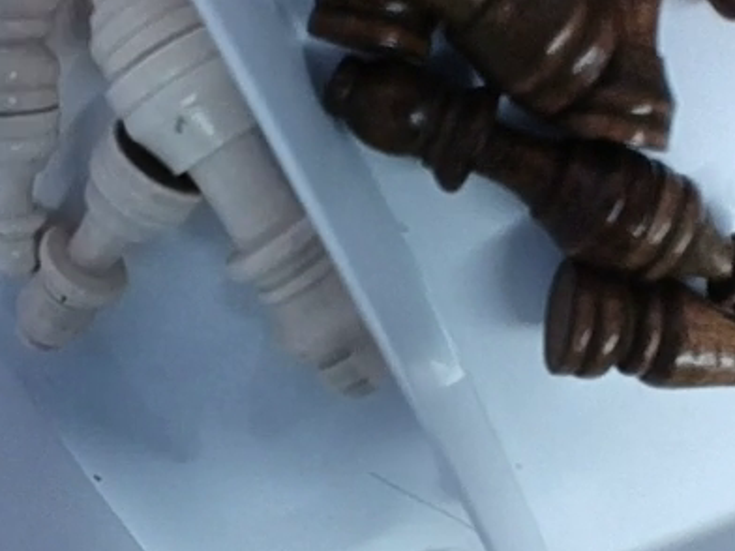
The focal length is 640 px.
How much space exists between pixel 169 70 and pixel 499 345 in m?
0.06

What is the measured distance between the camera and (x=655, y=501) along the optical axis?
10.7 cm

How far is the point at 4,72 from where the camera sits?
0.08m

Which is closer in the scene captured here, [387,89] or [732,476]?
[387,89]

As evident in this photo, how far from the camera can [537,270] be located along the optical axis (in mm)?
93

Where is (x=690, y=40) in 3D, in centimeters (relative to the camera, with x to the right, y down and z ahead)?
(4.6, -3.3, 7.8)

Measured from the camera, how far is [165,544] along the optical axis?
123mm

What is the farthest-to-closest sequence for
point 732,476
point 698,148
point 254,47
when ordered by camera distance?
point 732,476
point 698,148
point 254,47

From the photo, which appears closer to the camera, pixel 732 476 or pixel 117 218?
pixel 117 218

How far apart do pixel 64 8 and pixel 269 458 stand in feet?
0.27

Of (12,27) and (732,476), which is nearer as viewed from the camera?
(12,27)

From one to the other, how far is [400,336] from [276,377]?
39mm

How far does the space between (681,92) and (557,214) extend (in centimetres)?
2.8

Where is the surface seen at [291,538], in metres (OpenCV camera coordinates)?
(-0.014, 0.052, 0.118)

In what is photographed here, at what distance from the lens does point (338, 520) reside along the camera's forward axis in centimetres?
11.5

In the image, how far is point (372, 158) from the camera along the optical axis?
89 millimetres

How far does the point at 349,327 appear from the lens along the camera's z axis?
0.08 meters

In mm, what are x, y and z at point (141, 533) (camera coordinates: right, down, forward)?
(-47, 55, 122)

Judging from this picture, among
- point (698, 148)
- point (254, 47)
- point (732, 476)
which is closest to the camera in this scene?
point (254, 47)

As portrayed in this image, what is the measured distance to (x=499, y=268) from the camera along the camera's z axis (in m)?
0.09

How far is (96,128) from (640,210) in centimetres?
7.7

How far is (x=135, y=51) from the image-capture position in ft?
0.24
